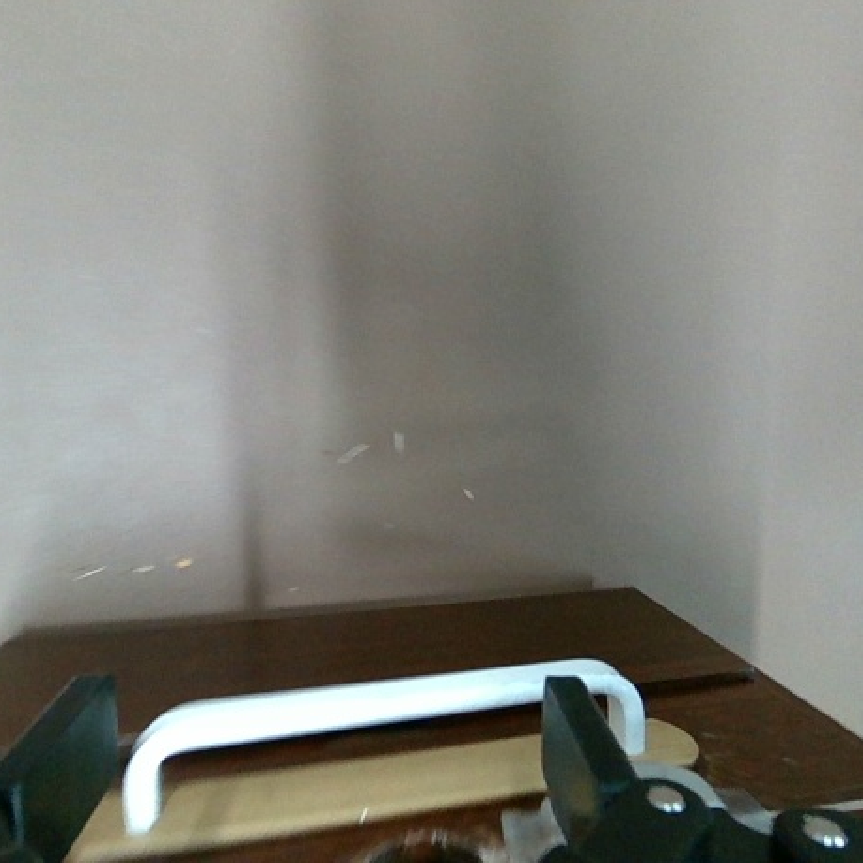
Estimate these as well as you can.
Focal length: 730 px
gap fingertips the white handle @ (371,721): 0.074 m
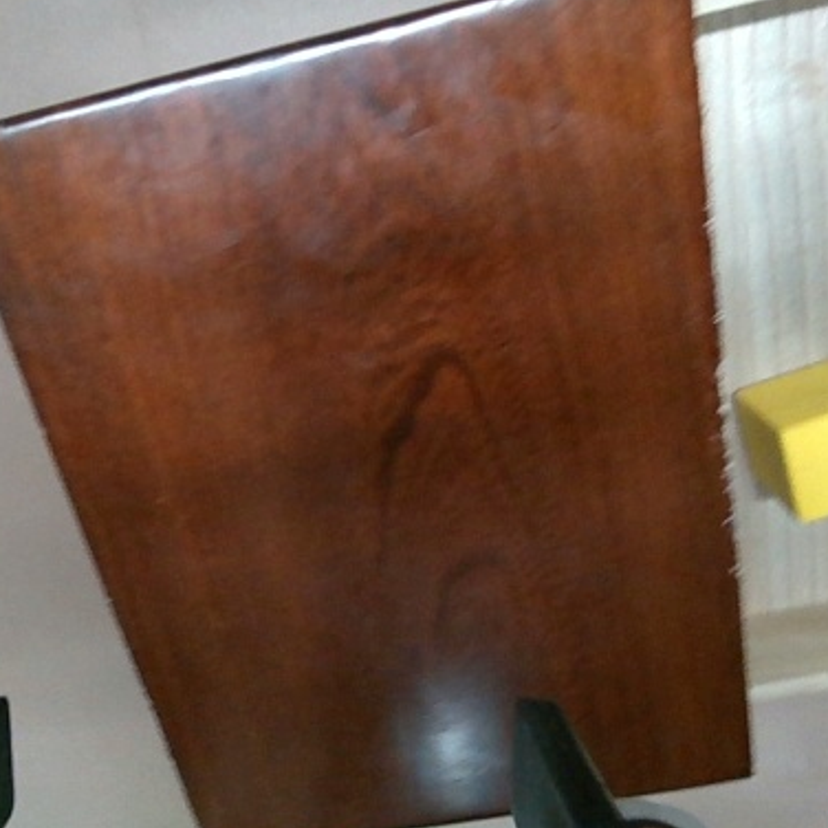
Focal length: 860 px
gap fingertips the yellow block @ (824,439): 0.299 m
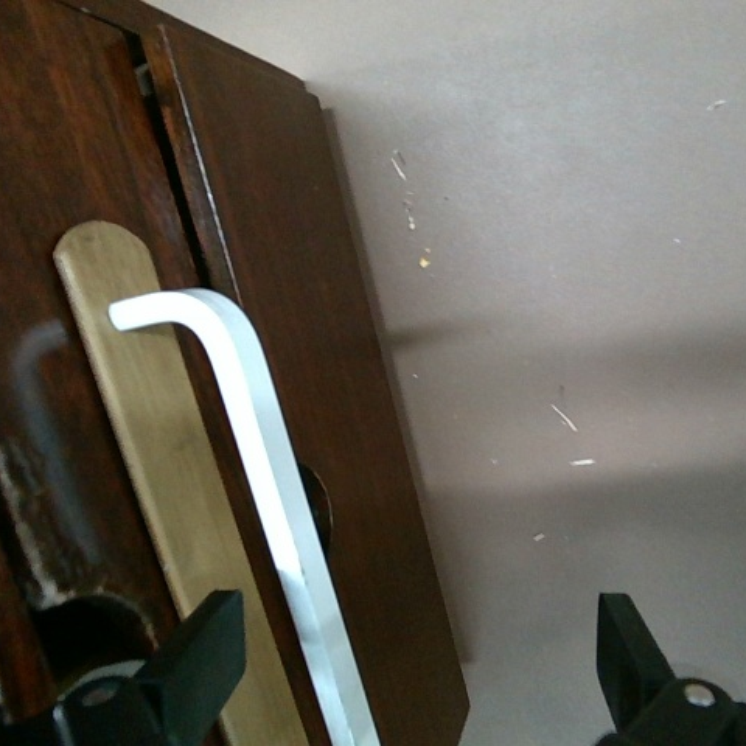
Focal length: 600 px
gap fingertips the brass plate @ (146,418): 0.088 m
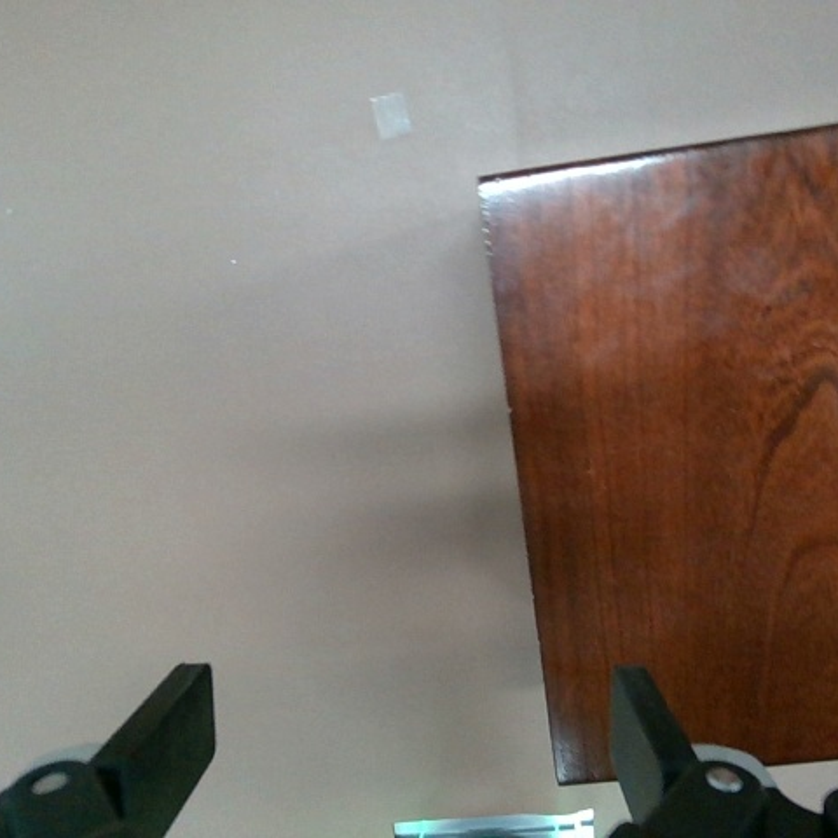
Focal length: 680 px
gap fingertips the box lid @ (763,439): 0.249 m
